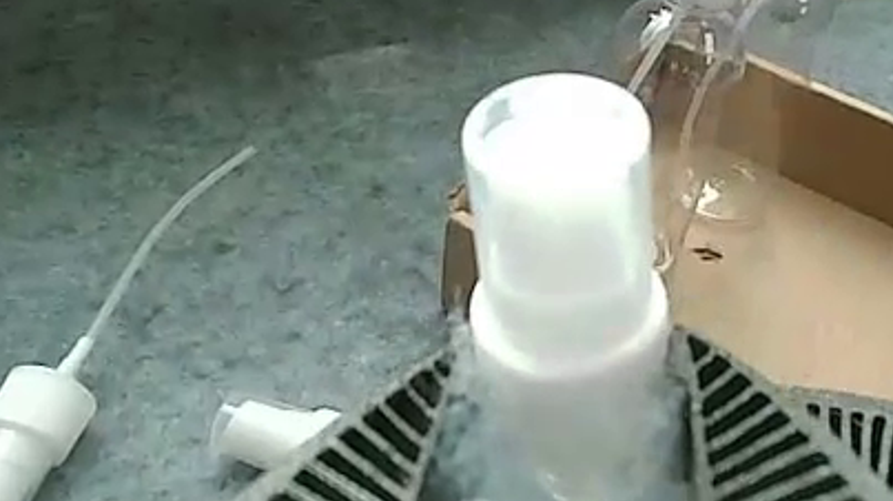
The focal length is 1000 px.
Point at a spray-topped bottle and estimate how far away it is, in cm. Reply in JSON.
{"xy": [681, 36], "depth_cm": 28.8}
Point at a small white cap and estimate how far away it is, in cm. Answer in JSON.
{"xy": [40, 411], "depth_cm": 24.5}
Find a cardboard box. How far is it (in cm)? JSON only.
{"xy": [878, 280], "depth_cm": 36.0}
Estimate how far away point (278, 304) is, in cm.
31.0
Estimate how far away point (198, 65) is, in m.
0.40
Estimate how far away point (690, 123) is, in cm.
30.9
